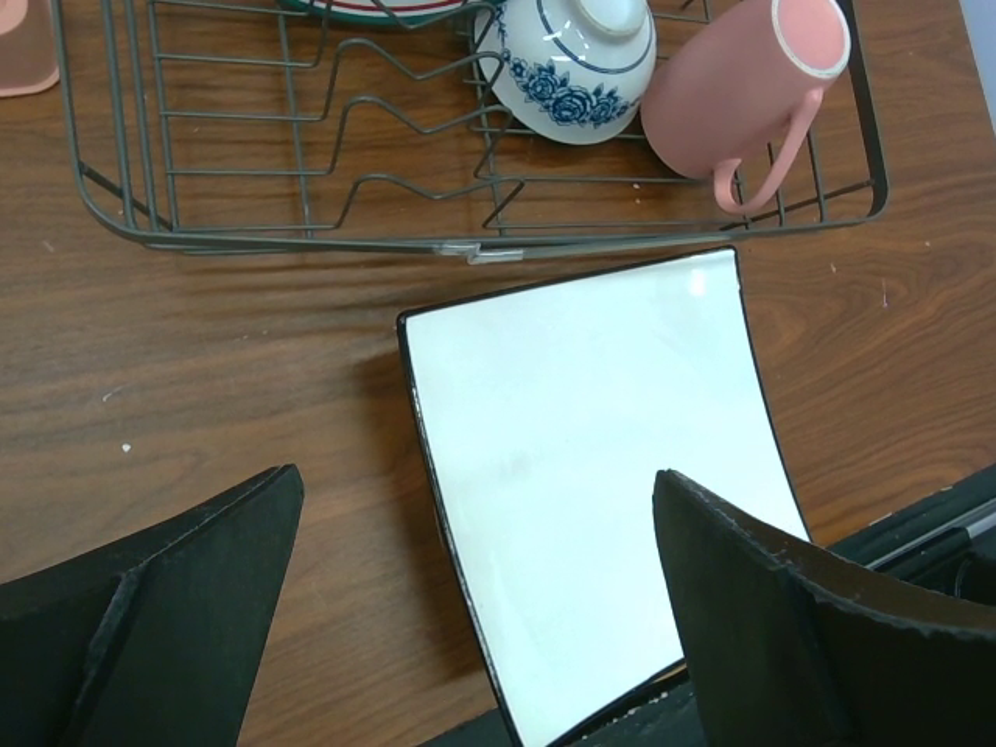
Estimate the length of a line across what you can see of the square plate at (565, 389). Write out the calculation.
Actual size ≈ 21.0 cm
Opposite edges: (560, 282), (660, 672)
Size in the image = √((660 − 560)² + (672 − 282)²) = 403 px
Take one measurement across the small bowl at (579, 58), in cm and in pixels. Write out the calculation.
Actual size ≈ 8.9 cm
Opposite edges: (501, 72), (651, 72)
Size in the image = 651 − 501 = 150 px
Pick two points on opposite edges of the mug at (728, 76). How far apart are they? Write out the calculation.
Actual size ≈ 9.2 cm
Opposite edges: (680, 50), (811, 122)
Size in the image = √((811 − 680)² + (122 − 50)²) = 149 px
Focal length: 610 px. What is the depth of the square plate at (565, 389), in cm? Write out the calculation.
Depth = focal length × actual size / size in the image = 610 × 21.0 / 403 = 31.8 cm
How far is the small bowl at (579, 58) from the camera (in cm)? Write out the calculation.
Depth = focal length × actual size / size in the image = 610 × 8.9 / 150 = 36.2 cm
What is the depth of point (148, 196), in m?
0.306
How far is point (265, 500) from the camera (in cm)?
12.4
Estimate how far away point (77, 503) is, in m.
0.282
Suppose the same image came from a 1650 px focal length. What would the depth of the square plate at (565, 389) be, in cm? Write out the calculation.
Depth = focal length × actual size / size in the image = 1650 × 21.0 / 403 = 86.0 cm
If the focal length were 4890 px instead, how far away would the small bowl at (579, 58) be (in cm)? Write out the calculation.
Depth = focal length × actual size / size in the image = 4890 × 8.9 / 150 = 290.1 cm
